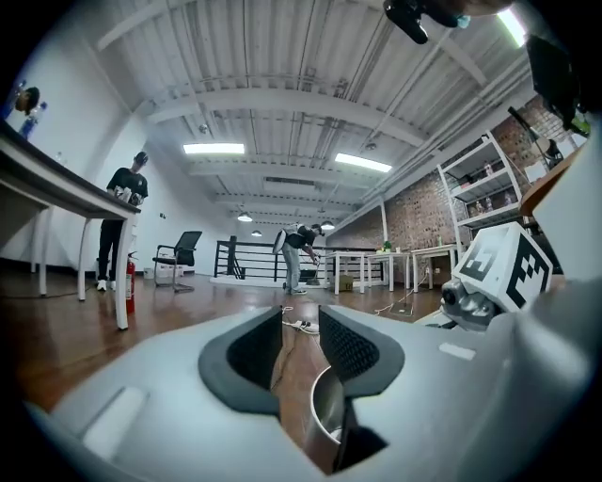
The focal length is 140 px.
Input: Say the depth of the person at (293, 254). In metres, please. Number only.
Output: 2.49
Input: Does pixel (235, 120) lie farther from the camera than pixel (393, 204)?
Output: no
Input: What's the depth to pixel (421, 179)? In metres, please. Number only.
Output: 2.50
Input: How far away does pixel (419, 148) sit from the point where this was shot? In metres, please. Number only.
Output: 1.96
